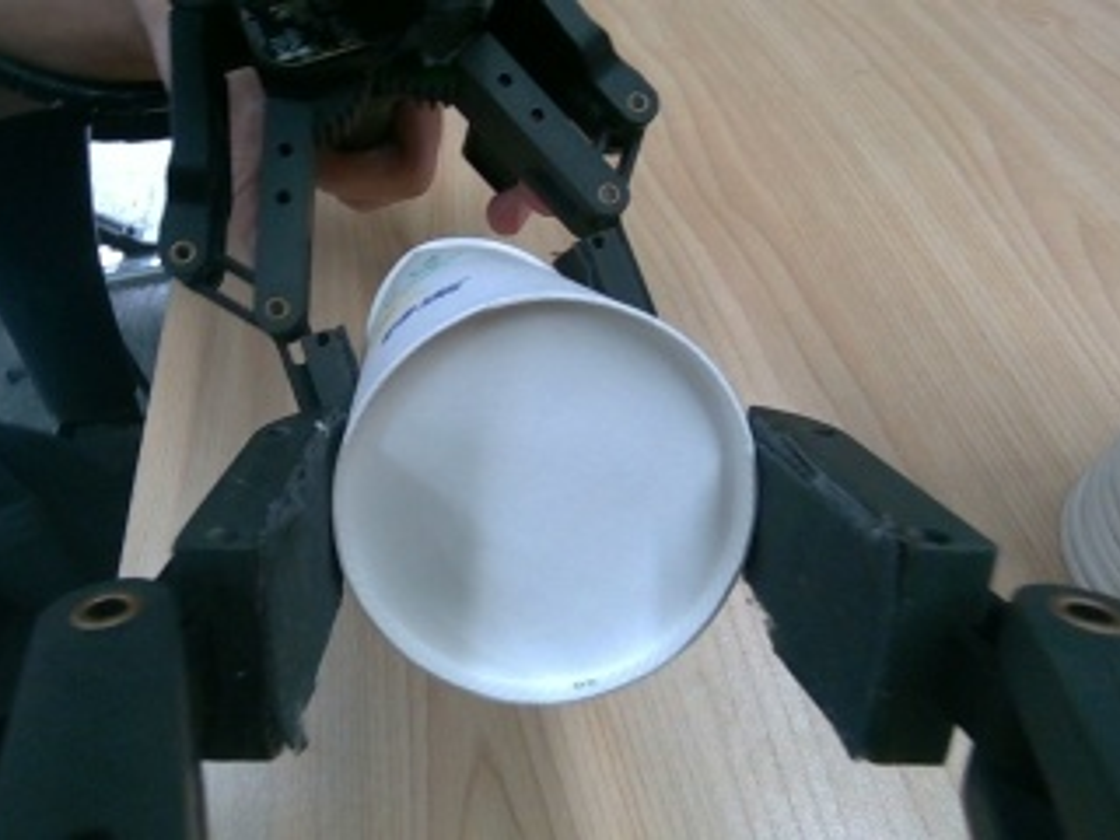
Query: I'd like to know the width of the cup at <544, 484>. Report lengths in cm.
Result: 5.0cm.
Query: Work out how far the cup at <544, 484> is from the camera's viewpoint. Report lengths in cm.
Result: 9.0cm.
